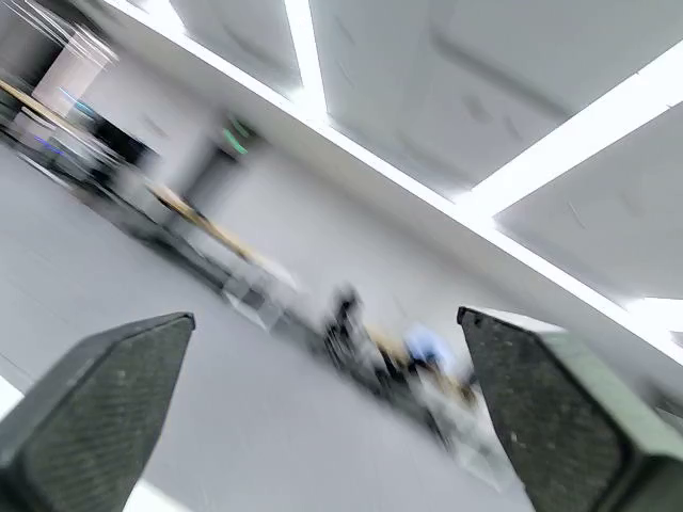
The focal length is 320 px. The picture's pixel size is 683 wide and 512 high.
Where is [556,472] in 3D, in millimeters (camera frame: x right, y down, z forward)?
(41, 36, 61)

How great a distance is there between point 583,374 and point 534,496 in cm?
2.8

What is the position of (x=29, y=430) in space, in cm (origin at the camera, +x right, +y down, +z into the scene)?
(-4.6, 2.2, 4.7)

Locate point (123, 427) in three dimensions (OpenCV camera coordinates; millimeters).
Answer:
(-44, 30, 67)

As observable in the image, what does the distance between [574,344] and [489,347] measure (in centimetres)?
2.1

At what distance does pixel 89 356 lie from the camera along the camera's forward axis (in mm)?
61

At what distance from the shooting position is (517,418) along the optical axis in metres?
0.072

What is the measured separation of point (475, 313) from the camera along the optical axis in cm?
9.1

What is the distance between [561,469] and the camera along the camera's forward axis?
0.060 metres

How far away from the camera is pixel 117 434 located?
65 millimetres

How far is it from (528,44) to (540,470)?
2.459 metres

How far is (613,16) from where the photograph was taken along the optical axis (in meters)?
1.484

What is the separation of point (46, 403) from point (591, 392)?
0.091 m

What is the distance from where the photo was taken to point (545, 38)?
1.747m

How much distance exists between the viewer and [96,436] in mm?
60

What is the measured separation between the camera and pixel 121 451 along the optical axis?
66 mm

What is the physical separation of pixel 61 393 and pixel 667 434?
0.315 ft
